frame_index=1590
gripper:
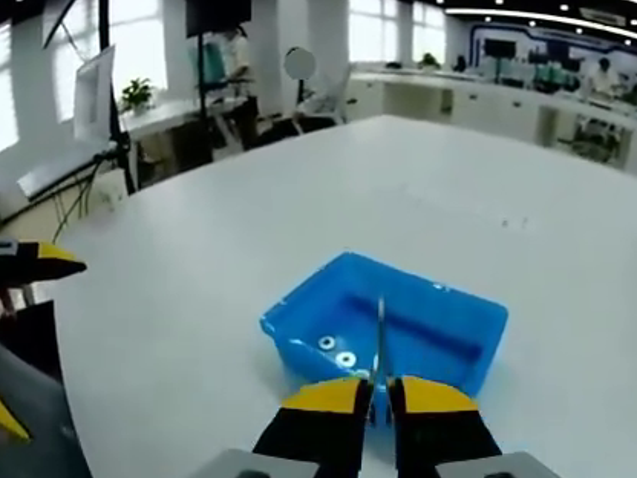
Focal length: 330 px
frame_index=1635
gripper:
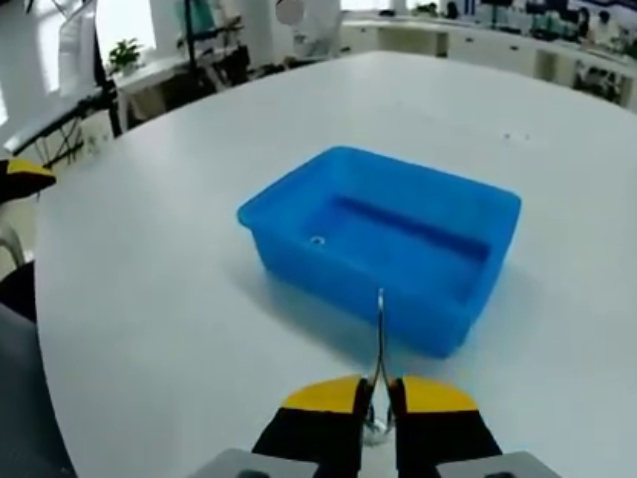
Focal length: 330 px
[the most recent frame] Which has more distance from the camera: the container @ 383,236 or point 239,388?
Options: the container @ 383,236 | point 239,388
the container @ 383,236
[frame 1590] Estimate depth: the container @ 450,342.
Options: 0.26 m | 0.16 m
0.26 m
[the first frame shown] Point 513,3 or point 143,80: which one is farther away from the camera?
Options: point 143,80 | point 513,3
point 513,3
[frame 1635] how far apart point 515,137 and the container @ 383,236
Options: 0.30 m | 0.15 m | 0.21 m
0.30 m
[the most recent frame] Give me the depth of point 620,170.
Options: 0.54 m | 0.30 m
0.30 m
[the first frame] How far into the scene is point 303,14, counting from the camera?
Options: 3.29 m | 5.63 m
3.29 m
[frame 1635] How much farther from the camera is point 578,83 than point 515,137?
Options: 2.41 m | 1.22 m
2.41 m
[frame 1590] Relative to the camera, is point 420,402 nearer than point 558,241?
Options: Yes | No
Yes
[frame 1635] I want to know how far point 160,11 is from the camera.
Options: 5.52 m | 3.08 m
3.08 m
